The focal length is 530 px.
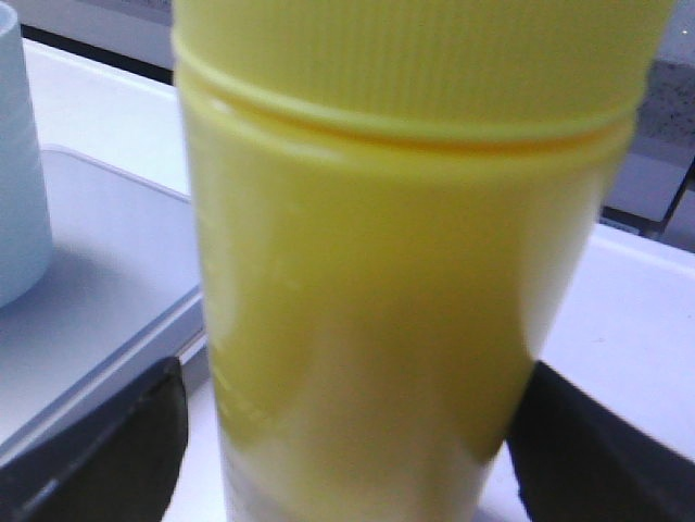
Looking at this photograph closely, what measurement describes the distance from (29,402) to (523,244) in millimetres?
147

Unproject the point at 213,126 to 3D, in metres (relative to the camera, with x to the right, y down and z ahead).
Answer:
(-0.015, -0.014, 0.061)

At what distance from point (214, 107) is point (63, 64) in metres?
0.471

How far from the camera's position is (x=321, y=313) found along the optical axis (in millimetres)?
67

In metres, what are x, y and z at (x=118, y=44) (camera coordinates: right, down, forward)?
(-0.187, -0.170, 0.449)

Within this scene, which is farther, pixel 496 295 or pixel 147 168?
pixel 147 168

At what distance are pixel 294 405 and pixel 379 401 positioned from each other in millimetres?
13

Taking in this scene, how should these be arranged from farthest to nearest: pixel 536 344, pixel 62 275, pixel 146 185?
pixel 146 185 > pixel 62 275 > pixel 536 344

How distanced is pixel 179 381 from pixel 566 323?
191 mm

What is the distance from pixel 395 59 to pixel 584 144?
0.027 m

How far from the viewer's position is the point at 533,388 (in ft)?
0.322

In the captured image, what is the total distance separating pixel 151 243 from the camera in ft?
0.692

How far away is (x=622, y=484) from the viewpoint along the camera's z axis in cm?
7.0

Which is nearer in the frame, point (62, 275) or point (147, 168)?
point (62, 275)

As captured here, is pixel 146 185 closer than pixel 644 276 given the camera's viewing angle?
Yes

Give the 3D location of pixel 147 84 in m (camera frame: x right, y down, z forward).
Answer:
(-0.158, -0.132, 0.433)

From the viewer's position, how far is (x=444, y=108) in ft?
0.174

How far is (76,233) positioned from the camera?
0.698 ft

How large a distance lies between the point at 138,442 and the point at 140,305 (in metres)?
0.102

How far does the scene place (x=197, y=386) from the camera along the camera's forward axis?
0.660ft

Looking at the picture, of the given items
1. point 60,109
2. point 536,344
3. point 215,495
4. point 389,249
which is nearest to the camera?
point 389,249

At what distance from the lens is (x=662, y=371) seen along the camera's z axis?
0.224 meters

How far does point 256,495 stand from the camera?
10.1 centimetres
